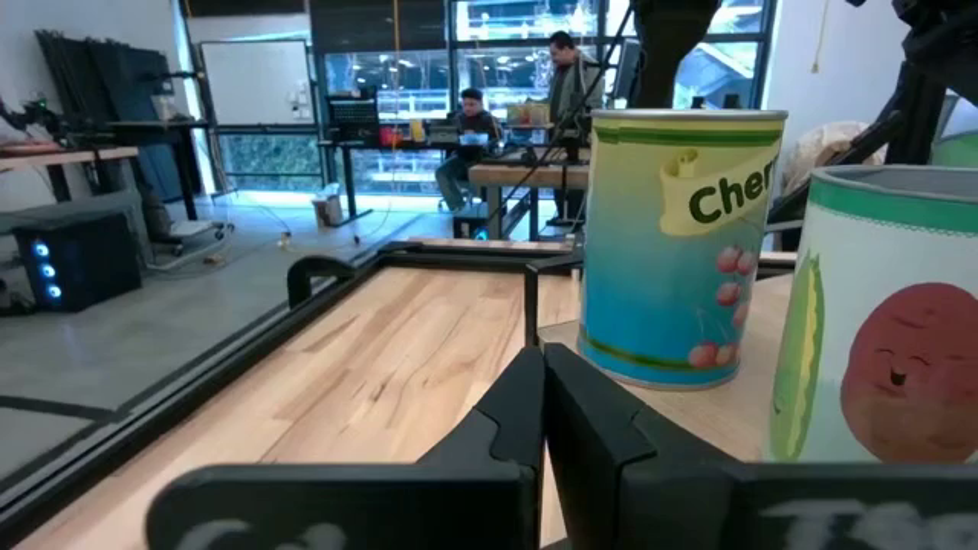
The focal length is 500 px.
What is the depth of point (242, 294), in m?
3.141
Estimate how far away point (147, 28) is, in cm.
430.0
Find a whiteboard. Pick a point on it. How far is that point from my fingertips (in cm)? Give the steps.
Where the fingertips would meet: at (539, 366), depth ≈ 11.0 cm
Whiteboard: at (255, 69), depth ≈ 489.8 cm
Ahead = object depth - fingertip depth = 489.8 - 11.0 = 478.8 cm
Right of the fingertips ≈ -238.1 cm
Down from the fingertips ≈ -212.0 cm
Total distance = √(ahead² + right² + down²) = √(478.8² + (-238.1)² + (-212.0)²) = 575.2 cm
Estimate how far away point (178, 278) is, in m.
3.396
